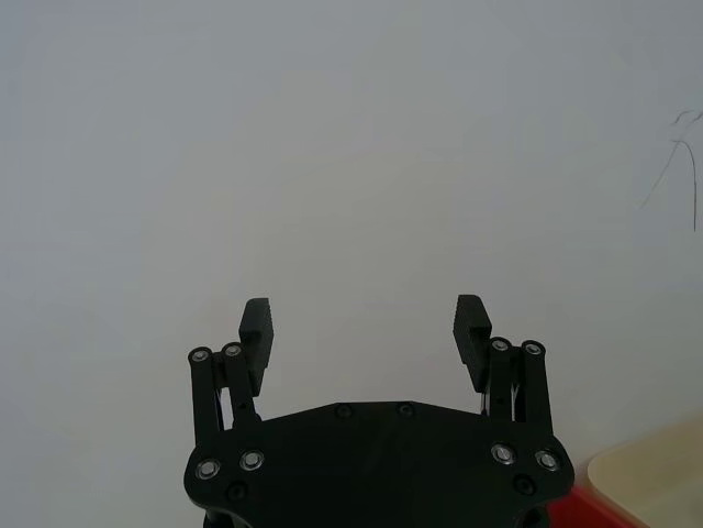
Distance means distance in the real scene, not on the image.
Going straight from the spot at pixel (159,327) to the spot at pixel (659,23) covers 571 millimetres.
The camera sees the spot at pixel (354,256) at a depth of 386 millimetres.
Looking through the camera, the spot at pixel (75,382) is about 318 millimetres away.
The spot at pixel (578,267) is at a depth of 475 millimetres.
